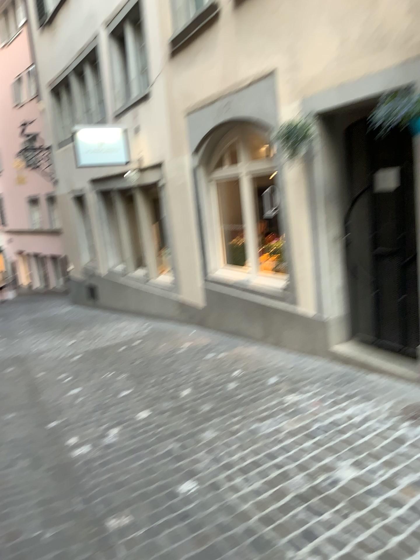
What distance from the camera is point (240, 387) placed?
12.8 ft

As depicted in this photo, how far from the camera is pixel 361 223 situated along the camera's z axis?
12.9 ft

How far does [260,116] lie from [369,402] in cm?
289

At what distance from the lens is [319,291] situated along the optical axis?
165 inches

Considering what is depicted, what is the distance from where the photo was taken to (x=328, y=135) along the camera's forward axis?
3.95 m

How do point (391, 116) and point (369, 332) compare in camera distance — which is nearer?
point (391, 116)

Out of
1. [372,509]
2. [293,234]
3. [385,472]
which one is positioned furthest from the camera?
[293,234]

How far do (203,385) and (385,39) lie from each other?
118 inches

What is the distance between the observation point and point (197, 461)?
285 centimetres

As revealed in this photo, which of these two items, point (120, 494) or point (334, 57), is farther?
point (334, 57)

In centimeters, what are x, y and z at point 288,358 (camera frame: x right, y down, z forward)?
(75, 77, 447)

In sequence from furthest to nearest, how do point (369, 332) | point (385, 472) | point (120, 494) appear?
point (369, 332) → point (120, 494) → point (385, 472)

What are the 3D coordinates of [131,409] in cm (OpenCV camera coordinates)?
(-66, 109, 388)

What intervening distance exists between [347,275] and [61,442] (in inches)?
108

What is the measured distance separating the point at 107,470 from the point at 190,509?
2.53 ft

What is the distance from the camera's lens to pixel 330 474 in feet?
8.11

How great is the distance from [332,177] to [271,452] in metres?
2.34

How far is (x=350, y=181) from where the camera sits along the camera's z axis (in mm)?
3914

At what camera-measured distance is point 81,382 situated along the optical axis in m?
4.75

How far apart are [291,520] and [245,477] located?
451 mm

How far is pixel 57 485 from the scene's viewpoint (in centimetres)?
284

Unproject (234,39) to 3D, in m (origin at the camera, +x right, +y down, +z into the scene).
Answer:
(0.22, -2.28, 4.43)

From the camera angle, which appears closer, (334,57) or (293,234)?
(334,57)
